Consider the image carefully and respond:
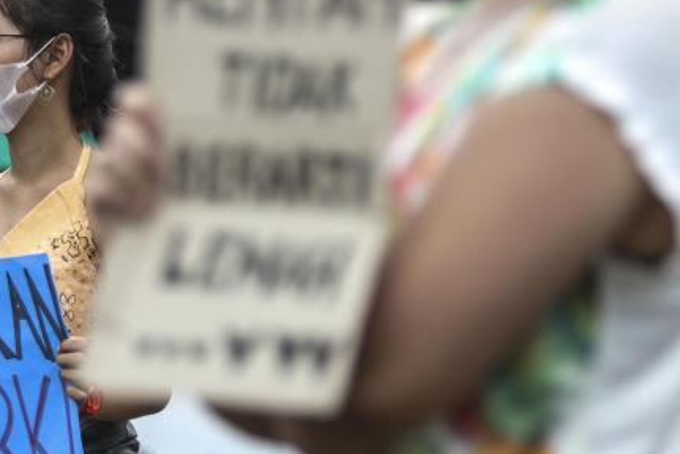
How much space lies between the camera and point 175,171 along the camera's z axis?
11.8 ft

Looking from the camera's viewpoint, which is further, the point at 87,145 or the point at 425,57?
the point at 87,145

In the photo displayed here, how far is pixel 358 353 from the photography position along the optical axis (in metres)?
3.44

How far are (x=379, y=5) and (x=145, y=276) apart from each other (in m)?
0.32

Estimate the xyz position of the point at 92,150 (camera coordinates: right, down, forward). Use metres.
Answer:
(-0.46, -0.14, 7.53)

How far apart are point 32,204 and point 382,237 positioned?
4.00 m

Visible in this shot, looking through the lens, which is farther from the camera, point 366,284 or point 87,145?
point 87,145

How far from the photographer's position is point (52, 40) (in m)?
7.49

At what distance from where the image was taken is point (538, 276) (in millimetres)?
3375

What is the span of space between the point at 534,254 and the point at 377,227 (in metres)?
0.16

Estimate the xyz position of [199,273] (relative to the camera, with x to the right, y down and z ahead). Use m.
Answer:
(-0.12, 0.04, 3.53)

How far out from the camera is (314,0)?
142 inches

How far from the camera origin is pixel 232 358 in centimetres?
346

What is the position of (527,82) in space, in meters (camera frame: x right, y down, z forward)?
(0.16, -0.12, 3.47)

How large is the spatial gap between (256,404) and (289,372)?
43 mm

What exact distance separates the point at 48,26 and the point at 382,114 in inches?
158

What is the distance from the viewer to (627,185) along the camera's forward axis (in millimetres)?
3427

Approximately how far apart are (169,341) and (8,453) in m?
3.56

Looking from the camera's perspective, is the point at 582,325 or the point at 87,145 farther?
the point at 87,145

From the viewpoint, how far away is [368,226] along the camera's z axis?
345 cm

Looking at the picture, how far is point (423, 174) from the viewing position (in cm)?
361
